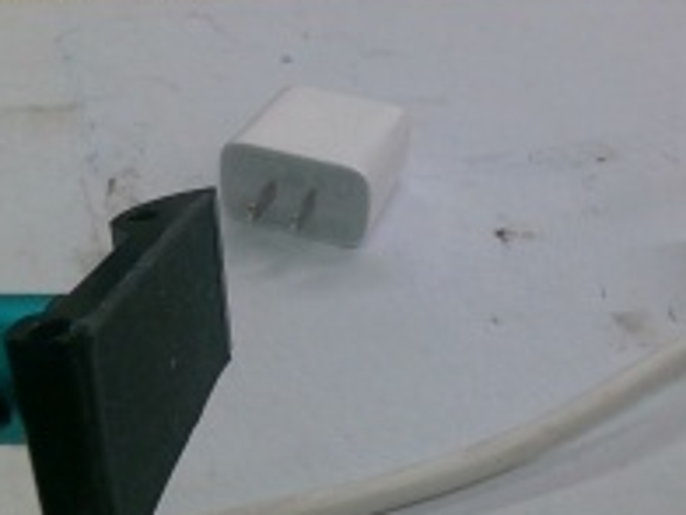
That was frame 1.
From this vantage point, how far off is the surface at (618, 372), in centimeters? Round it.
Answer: 19
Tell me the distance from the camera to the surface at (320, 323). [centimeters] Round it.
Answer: 21
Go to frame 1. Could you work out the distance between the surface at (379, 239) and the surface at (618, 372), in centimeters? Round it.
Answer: 9
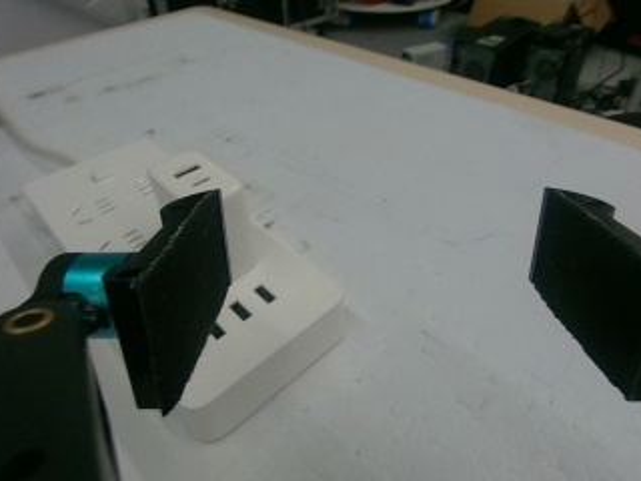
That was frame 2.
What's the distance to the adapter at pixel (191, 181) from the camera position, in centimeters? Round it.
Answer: 20
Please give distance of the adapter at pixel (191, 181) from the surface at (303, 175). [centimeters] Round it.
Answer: 15
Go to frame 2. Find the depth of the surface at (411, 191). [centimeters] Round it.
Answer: 31
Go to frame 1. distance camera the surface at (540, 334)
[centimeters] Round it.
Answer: 21
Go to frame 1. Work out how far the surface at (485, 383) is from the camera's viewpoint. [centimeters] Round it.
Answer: 19
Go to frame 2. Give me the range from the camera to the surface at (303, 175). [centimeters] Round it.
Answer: 33
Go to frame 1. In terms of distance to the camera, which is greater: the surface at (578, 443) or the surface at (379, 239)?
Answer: surface at (379, 239)
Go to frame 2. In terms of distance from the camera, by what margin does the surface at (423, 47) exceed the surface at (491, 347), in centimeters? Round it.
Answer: 193
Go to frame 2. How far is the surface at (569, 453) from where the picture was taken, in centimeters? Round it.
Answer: 17
